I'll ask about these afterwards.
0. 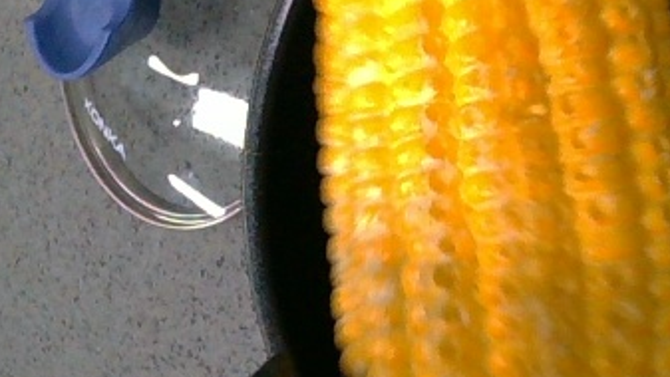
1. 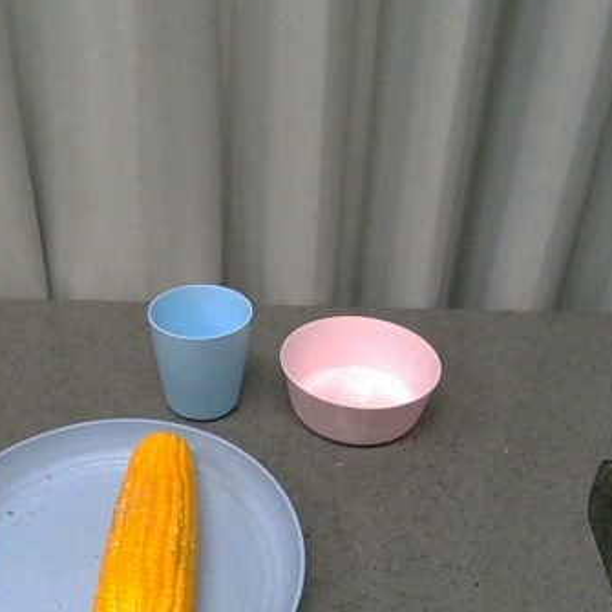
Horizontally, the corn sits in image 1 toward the left.
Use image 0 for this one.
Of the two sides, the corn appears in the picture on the right.
